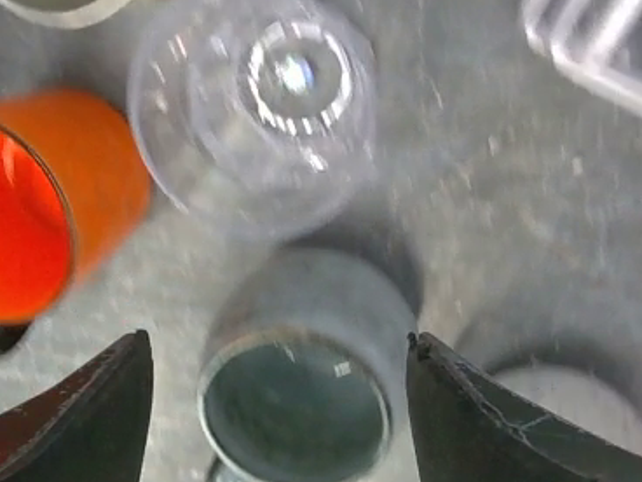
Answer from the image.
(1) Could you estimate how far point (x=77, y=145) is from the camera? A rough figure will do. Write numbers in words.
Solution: Twenty-seven centimetres
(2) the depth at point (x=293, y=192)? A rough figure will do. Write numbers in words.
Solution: Thirty-three centimetres
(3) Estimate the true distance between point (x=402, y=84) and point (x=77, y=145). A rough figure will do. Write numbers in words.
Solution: Fourteen centimetres
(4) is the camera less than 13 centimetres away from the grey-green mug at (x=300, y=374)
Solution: No
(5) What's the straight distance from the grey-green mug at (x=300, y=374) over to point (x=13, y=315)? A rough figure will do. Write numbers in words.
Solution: Thirteen centimetres
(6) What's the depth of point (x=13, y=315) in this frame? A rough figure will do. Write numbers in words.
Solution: Twenty-eight centimetres
